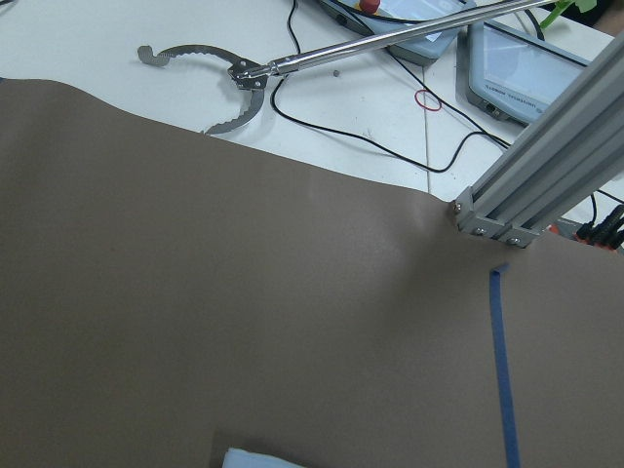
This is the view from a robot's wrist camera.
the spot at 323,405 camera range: 27 centimetres
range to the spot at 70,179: 30 centimetres
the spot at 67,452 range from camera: 22 centimetres
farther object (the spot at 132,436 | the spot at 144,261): the spot at 144,261
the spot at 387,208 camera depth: 37 centimetres
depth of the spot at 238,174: 34 centimetres
